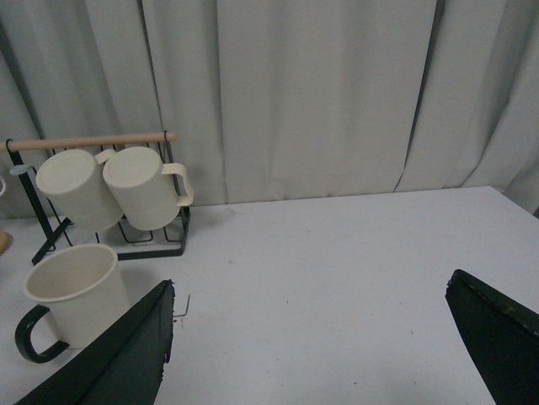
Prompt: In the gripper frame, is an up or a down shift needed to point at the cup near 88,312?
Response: down

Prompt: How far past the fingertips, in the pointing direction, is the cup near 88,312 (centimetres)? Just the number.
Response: 16.9

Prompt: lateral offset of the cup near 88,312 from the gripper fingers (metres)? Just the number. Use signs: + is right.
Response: -0.198

